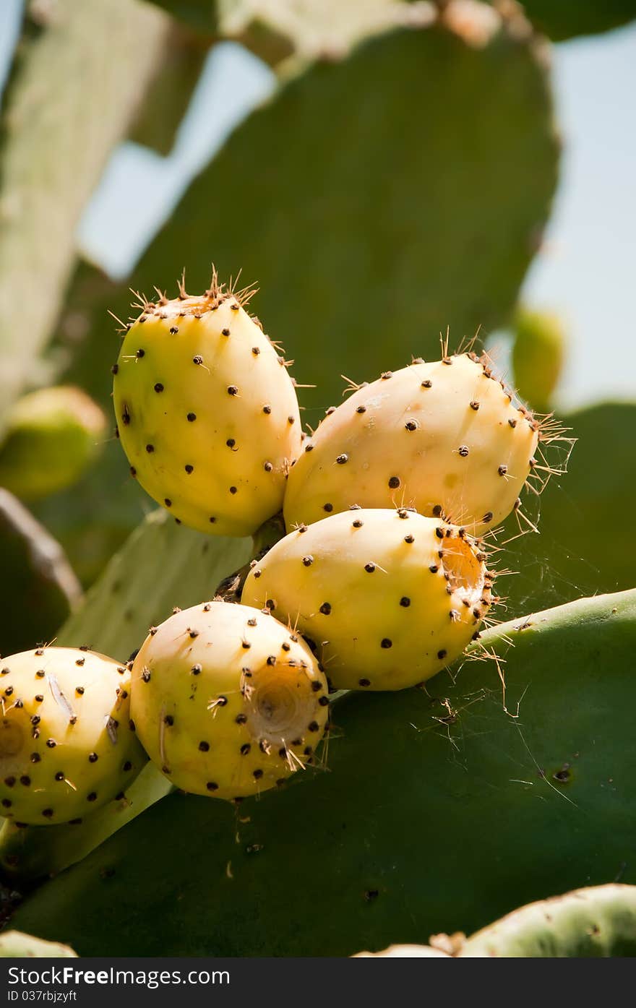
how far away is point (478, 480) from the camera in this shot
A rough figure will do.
47 centimeters
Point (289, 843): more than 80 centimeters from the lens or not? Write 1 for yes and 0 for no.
0
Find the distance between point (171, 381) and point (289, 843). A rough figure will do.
13 centimeters
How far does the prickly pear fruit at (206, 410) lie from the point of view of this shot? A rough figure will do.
48 centimeters
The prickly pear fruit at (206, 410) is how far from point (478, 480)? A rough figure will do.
8 centimeters
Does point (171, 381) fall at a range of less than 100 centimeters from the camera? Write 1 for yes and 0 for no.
1
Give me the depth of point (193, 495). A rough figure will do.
49 centimeters
